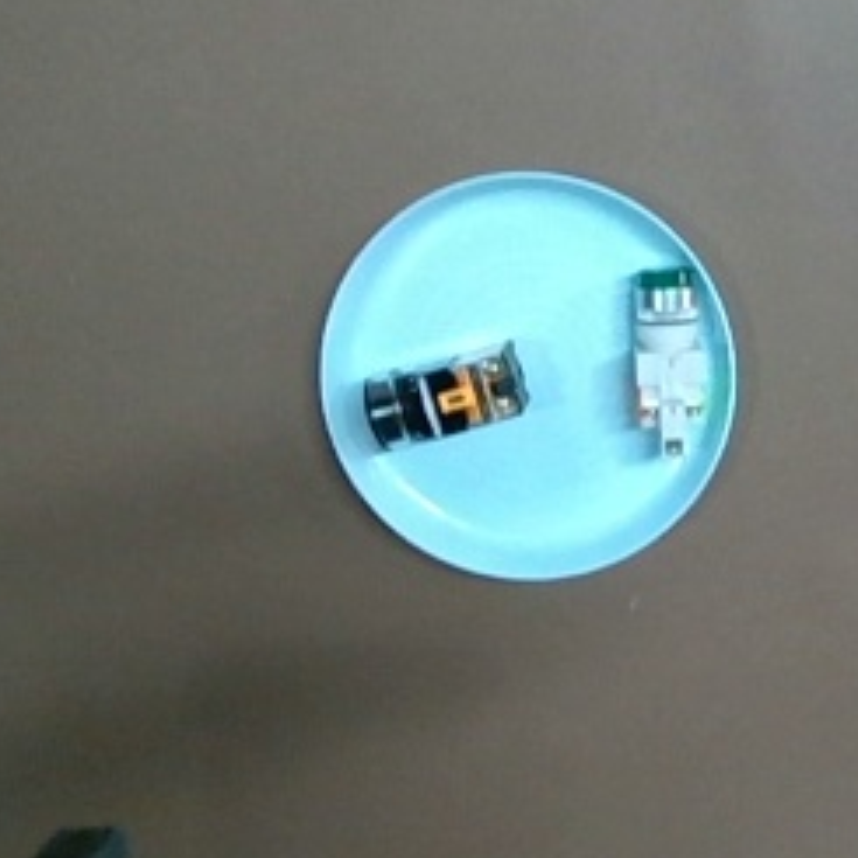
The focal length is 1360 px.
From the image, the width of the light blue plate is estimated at 184 millimeters.
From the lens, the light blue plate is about 608 millimeters away.
